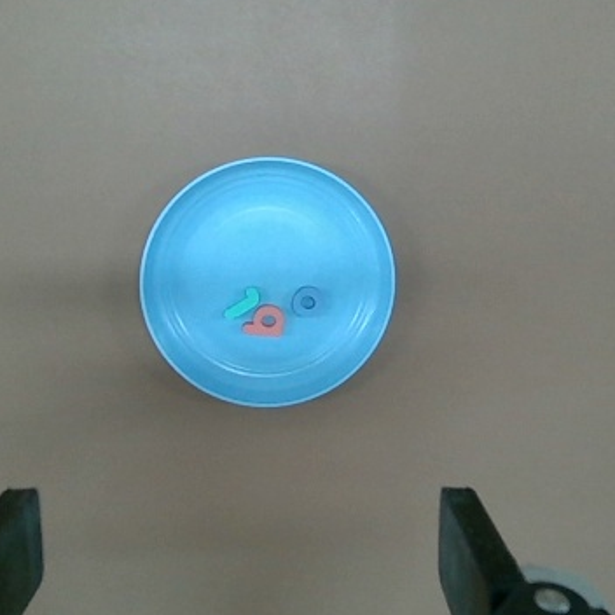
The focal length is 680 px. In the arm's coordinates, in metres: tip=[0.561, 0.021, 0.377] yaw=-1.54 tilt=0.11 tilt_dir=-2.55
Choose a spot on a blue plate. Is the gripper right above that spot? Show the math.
Blue plate: pixel (266, 269)
Going straight down, the gripper lands at: (242, 238)
Gap right in the picture ≈ 0.018 m
Gap up in the picture ≈ -0.026 m
Picture right, in the arm's axes = (cos(yaw), sin(yaw)) = (cos(-1.54), sin(-1.54)) = (0.031, -1.000)
Picture up, in the arm's axes = (-sin(yaw), cos(yaw)) = (1.000, 0.031)
Move = gap right × picture right + gap up × picture up = 0.018 × (0.031, -1.000) + (-0.026) × (1.000, 0.031) = (-0.025, -0.019) m
New position = tip + move = (0.561, 0.021) + (-0.025, -0.019) = (0.536, 0.002) m
Distance to move = √((-0.025)² + (-0.019)²) = 0.031 m
Lined up (within 0.02 m)? 0.031 ≥ 0.02, so no
